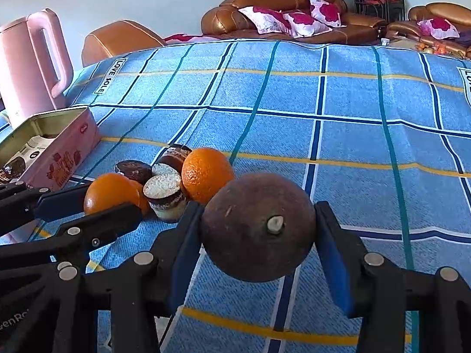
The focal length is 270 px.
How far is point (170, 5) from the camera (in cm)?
219.1
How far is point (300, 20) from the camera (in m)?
2.354
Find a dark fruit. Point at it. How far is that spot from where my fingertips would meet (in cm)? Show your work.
Where the fingertips would meet: at (258, 211), depth ≈ 12.9 cm
Dark fruit: at (259, 223), depth ≈ 9.1 cm
Forward = object depth − fingertip depth = 9.1 − 12.9 = -3.8 cm
Right of the fingertips ≈ 0.0 cm
Down from the fingertips ≈ -0.6 cm
Straight-line distance = √(forward² + right² + down²) = √((-3.8)² + 0.0² + (-0.6)²) = 3.8 cm
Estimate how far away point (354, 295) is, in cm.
6.2
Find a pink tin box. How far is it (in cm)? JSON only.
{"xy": [45, 149], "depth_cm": 21.5}
